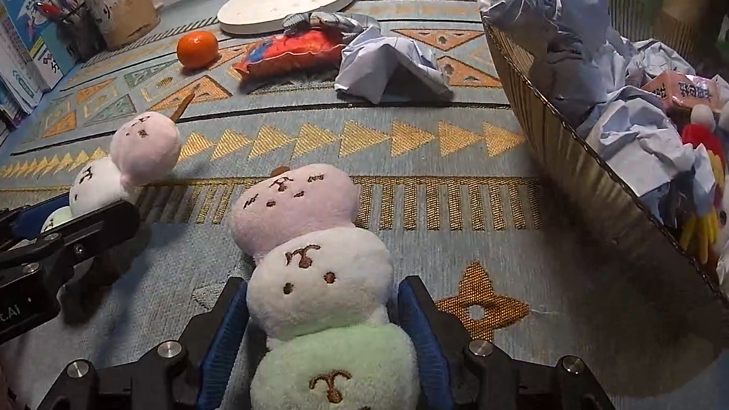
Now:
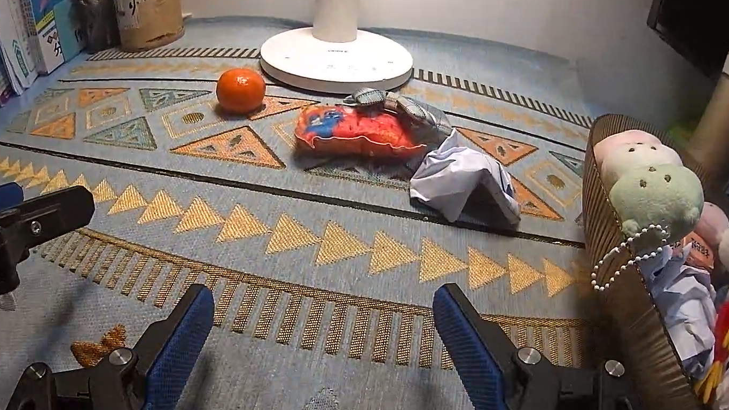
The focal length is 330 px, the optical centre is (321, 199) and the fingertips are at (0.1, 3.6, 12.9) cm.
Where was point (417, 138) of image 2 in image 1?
[338, 42]
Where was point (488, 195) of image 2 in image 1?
[412, 74]
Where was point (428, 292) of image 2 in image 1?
[349, 163]
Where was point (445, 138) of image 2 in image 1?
[360, 34]
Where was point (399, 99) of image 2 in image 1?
[319, 15]
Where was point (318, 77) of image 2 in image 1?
[264, 20]
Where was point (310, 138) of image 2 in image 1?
[245, 66]
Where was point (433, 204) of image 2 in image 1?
[356, 91]
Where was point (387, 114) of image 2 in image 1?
[313, 30]
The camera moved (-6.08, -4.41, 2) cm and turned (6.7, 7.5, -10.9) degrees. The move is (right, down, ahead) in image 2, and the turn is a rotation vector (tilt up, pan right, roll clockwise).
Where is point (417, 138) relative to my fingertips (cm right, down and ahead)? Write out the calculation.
Same point in image 1: (338, 42)
Lens distortion: small
Corrected for the turn = (338, 42) rotated by (-6.7, -7.5, 10.9) degrees = (320, 89)
Parallax in x = 320 - 417 = -97 px
Pixels from centre = 320 - 321 = -1 px
Depth = (focal length * move right - pixels from centre * move ahead) / parallax = (330 * (-6.08) - (-1) * 2) / (-97) = (-2006.4 - (-2)) / (-97) = -2004.4 / (-97) = 20.7 cm
Right of the camera: about 6.3 cm
Down from the camera: about -4.0 cm
From the fingertips = (right, down, depth) - fingertips = (6.3, -4.0, 20.7) - (0.1, 3.6, 12.9) = (6.2, -7.6, 7.8) cm
Between the fingers? no
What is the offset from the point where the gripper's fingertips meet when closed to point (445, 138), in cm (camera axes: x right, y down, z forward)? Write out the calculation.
Same point in image 1: (360, 34)
Lens distortion: noticeable, but triangulation still works here
Corrected for the turn = (360, 34) rotated by (-6.7, -7.5, 10.9) degrees = (341, 87)
Parallax in x = 341 - 445 = -104 px
Pixels from centre = 341 - 321 = 20 px
Depth = (focal length * move right - pixels from centre * move ahead) / parallax = (330 * (-6.08) - 20 * 2) / (-104) = (-2006.4 - 40) / (-104) = -2046.4 / (-104) = 19.7 cm
Right of the camera: about 7.9 cm
Down from the camera: about -3.9 cm
From the fingertips = (right, down, depth) - fingertips = (7.9, -3.9, 19.7) - (0.1, 3.6, 12.9) = (7.8, -7.5, 6.8) cm
Between the fingers? no
